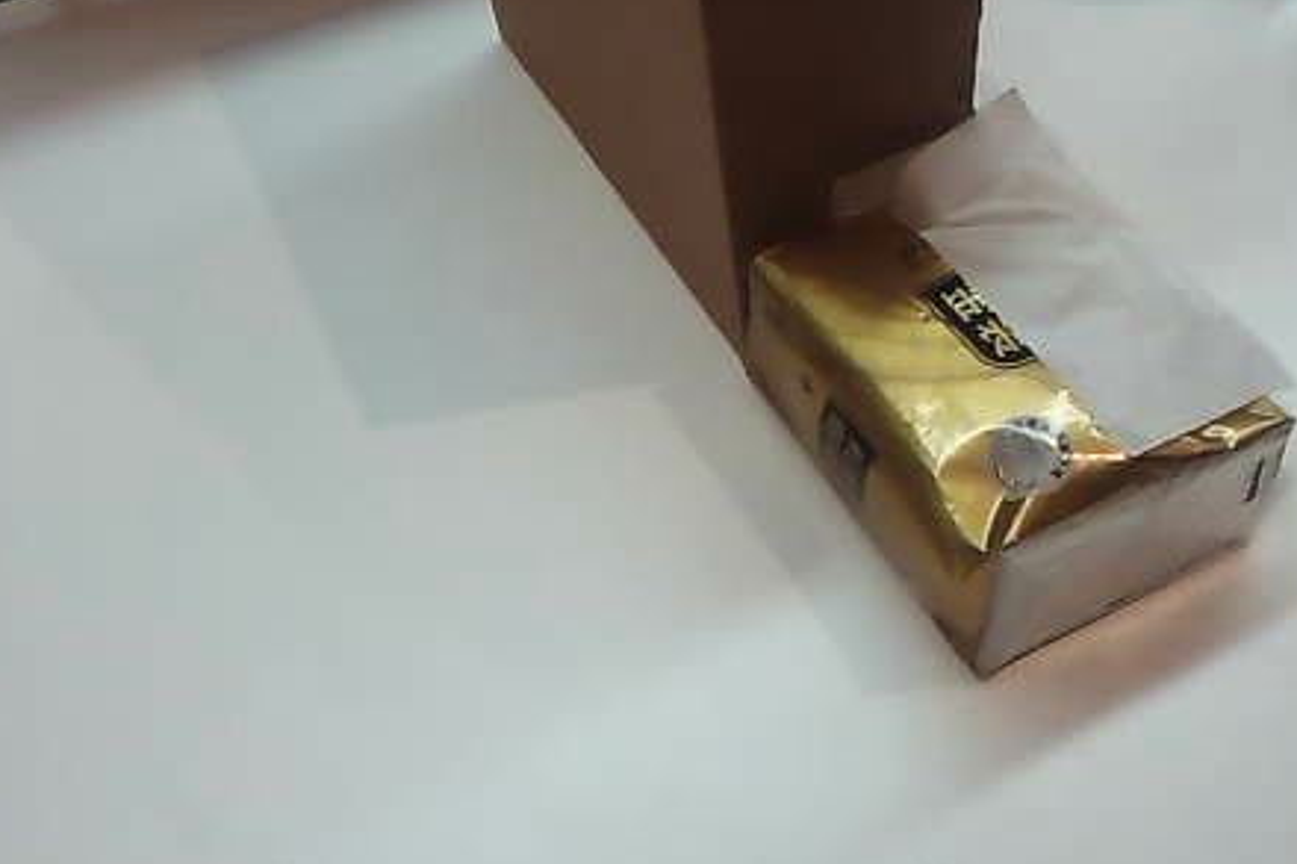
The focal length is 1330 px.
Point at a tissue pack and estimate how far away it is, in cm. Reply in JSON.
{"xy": [977, 467], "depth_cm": 35.0}
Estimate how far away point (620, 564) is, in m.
0.408
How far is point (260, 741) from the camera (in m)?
0.375
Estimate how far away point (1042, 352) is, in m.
0.369
